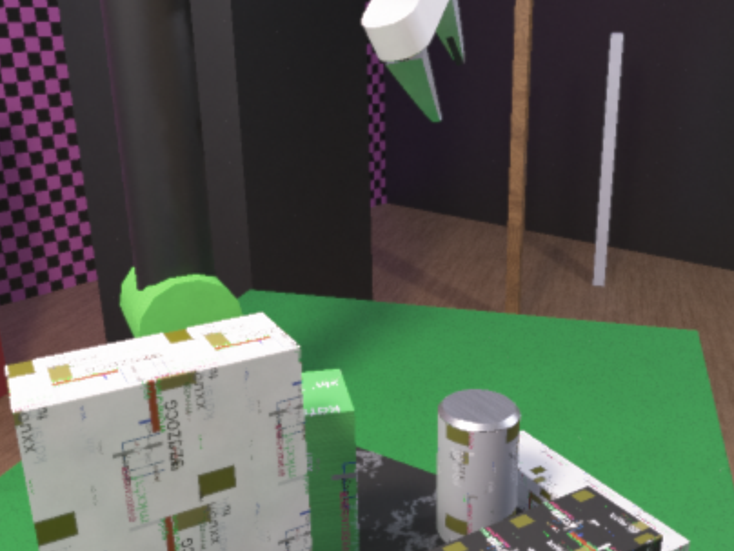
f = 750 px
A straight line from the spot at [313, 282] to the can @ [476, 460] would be 133.6 cm long.
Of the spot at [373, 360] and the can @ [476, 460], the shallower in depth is the can @ [476, 460].
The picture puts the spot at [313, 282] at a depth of 190.5 cm.
